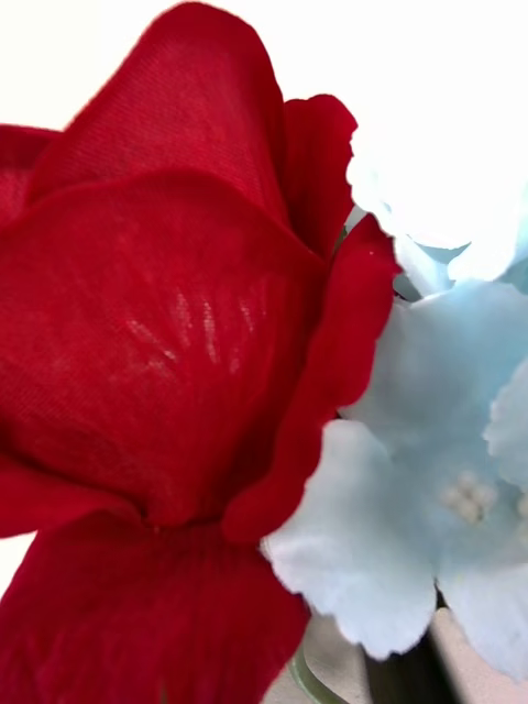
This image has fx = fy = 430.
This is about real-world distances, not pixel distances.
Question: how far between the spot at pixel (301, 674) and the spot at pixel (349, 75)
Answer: Roughly 15.4 centimetres.

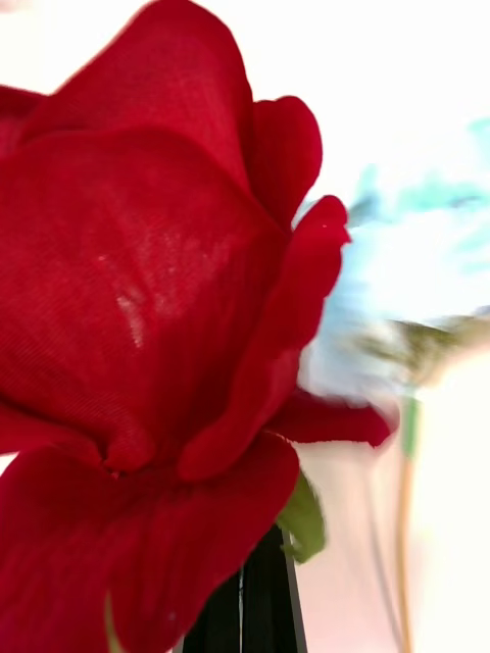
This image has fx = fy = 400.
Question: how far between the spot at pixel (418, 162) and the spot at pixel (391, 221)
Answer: Roughly 3.5 centimetres.

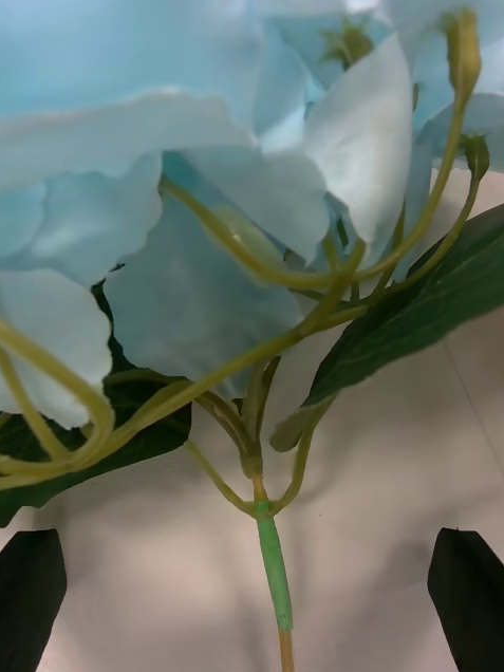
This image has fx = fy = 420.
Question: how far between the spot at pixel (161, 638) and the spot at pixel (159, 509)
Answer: Roughly 3.3 centimetres.

